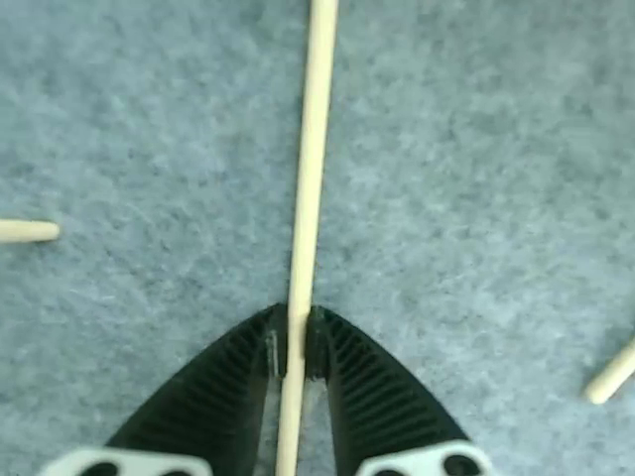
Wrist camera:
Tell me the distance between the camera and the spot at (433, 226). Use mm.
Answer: ~126 millimetres
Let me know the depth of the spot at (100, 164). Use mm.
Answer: ~123 millimetres
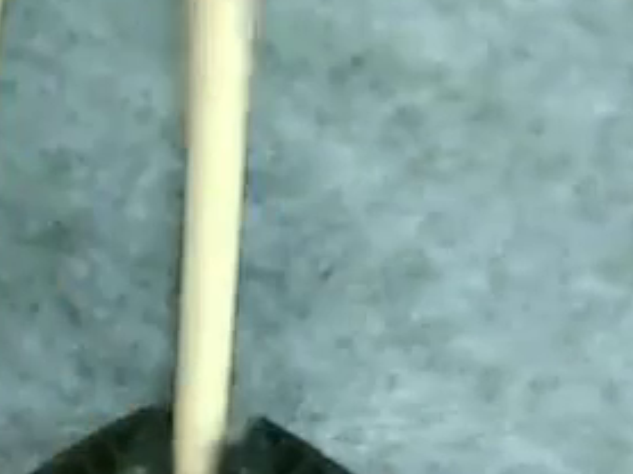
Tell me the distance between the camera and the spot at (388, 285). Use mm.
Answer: ~119 millimetres
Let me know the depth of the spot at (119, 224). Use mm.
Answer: ~116 millimetres
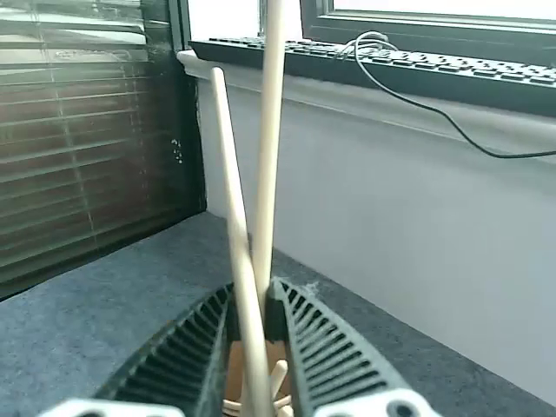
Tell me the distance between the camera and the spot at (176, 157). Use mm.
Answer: ~631 millimetres
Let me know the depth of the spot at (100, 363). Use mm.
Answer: ~417 millimetres
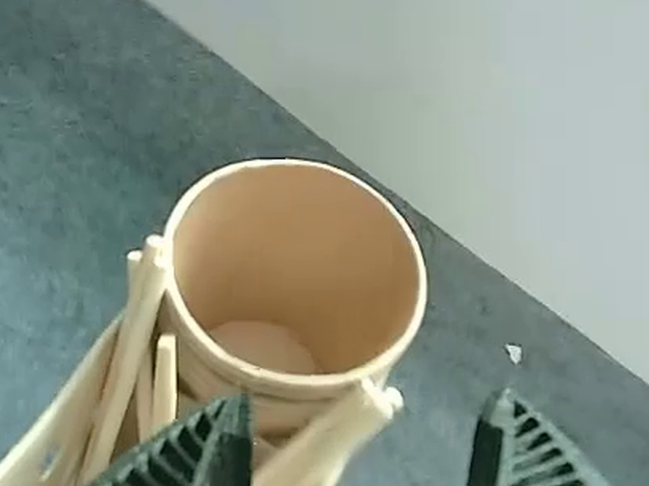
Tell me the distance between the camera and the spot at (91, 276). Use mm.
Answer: ~387 millimetres
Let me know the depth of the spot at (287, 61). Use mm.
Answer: ~470 millimetres
